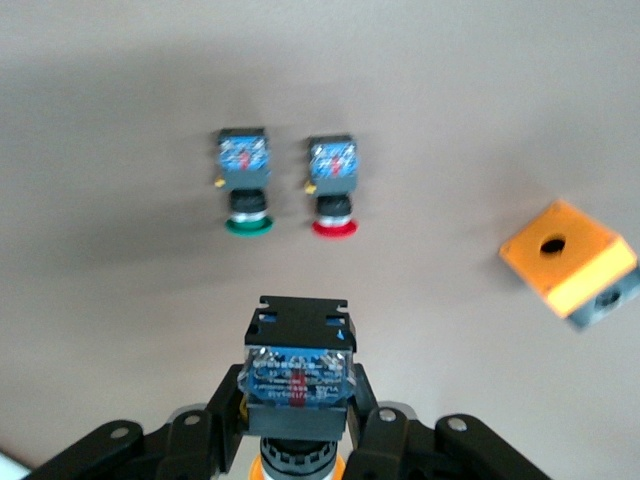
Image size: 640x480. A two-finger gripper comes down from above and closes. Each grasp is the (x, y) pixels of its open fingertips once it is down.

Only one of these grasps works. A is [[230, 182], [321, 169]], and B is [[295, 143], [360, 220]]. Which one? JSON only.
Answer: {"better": "B", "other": "finger_hits_object"}

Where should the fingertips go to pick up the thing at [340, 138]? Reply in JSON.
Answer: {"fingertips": [[291, 187], [365, 179]]}

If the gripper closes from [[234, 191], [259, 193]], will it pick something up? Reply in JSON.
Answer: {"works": false, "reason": "too_narrow"}

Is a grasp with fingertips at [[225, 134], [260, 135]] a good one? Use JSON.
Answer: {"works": false, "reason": "too_narrow"}

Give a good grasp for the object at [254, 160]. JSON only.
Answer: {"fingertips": [[211, 179], [281, 178]]}

